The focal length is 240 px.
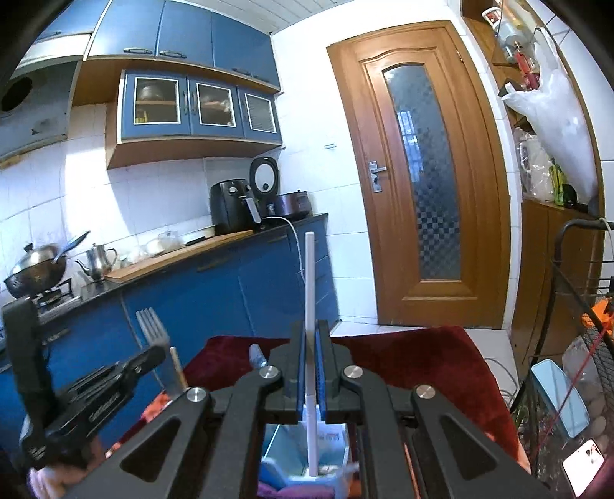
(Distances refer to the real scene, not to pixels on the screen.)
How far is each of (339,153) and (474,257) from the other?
1.009 m

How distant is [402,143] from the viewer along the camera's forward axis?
1.092 meters

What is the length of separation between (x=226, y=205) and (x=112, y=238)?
2.062 feet

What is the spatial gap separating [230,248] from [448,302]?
4.021ft

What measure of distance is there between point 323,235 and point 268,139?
73.5 centimetres

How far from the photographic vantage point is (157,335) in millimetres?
200

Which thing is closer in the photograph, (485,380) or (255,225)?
(485,380)

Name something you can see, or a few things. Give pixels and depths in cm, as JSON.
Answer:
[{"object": "blue holder", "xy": [276, 457], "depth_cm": 14.2}]

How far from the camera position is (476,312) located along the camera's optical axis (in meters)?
1.141

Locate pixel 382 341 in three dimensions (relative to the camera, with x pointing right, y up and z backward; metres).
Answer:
(0.145, -0.145, -0.427)

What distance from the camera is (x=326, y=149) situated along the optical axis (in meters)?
1.352

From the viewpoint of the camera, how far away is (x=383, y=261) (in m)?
1.378

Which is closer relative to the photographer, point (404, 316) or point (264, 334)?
point (264, 334)

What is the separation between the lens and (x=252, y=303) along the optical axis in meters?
0.997

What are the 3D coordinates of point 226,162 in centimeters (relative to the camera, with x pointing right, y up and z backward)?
(-55.5, 70.6, -142.9)

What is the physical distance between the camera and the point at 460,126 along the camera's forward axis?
2.909ft

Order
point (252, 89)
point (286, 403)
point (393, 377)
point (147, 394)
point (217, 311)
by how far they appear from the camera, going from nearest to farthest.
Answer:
point (286, 403) → point (393, 377) → point (147, 394) → point (217, 311) → point (252, 89)

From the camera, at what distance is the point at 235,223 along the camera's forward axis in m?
1.143
